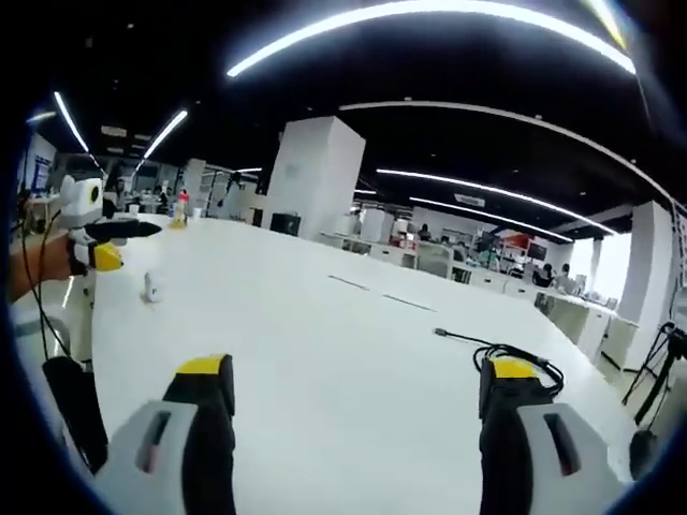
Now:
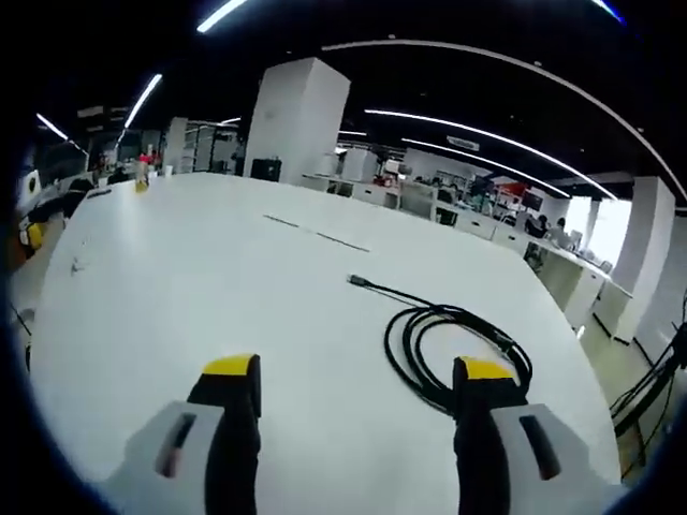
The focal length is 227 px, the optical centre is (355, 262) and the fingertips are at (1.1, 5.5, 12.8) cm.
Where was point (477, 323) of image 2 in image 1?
[520, 353]
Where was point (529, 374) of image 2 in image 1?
[559, 387]
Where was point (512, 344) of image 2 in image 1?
[546, 363]
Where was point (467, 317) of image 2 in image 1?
[513, 350]
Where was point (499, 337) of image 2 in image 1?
[538, 360]
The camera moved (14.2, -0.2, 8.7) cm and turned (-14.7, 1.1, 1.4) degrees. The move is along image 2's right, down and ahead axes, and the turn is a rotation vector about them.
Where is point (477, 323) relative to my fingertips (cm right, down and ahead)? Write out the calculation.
Same point in image 1: (520, 353)
Lens distortion: too large to triangulate
Depth ≈ 24.8 cm
Right of the camera ≈ 15.2 cm
Down from the camera ≈ 7.7 cm
From the fingertips = (right, down, depth) - fingertips = (15.2, 7.7, 24.8) - (1.1, 5.5, 12.8) = (14.1, 2.2, 12.0) cm
Would the fingertips close on that exact spot? no
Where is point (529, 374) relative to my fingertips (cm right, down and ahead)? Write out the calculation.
Same point in image 1: (559, 387)
Lens distortion: too large to triangulate
Depth ≈ 16.6 cm
Right of the camera ≈ 18.6 cm
Down from the camera ≈ 12.1 cm
From the fingertips = (right, down, depth) - fingertips = (18.6, 12.1, 16.6) - (1.1, 5.5, 12.8) = (17.5, 6.6, 3.8) cm
Would the fingertips close on that exact spot? no
